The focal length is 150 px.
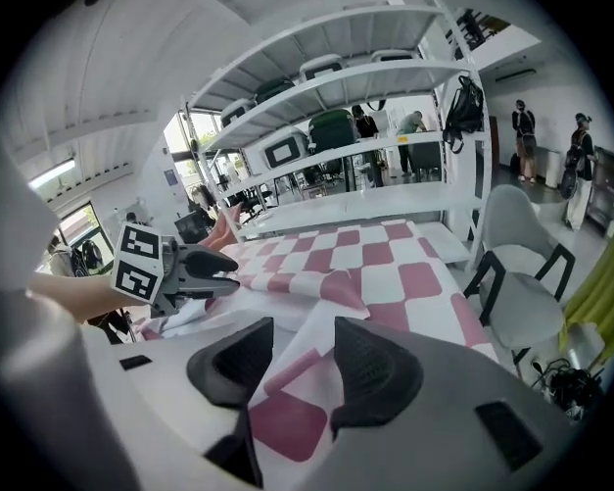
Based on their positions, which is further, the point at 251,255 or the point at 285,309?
the point at 251,255

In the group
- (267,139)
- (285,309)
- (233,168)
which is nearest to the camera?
(285,309)

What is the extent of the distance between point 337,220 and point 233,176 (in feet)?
2.86

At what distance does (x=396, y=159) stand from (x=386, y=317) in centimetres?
544.4

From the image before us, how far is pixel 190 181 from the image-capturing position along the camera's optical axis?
3.62 m

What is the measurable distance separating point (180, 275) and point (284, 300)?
0.607 feet

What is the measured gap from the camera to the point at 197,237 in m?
3.41

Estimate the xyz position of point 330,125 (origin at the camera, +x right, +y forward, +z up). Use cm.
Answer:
(14.3, 73.9, 71.9)

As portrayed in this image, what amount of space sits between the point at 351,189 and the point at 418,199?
111.4cm

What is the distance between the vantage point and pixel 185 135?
3327mm

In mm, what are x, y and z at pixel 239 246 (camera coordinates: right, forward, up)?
(-299, 620, -5)

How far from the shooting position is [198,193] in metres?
3.69

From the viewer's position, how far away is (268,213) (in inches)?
57.83

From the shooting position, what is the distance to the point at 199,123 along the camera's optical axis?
11.924 ft

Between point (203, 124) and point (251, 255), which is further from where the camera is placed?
point (203, 124)

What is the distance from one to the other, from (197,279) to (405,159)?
3.94 metres

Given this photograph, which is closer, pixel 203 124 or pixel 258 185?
pixel 258 185

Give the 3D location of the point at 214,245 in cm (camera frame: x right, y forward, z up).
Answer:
(-104.1, 151.4, -0.2)

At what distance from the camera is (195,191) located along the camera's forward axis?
11.922ft

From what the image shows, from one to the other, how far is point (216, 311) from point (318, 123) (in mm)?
1046

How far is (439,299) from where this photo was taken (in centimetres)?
17.4

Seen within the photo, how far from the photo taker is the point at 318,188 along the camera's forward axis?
208.5 centimetres

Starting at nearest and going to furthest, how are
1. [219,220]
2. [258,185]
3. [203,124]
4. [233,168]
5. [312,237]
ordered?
[312,237], [233,168], [258,185], [219,220], [203,124]
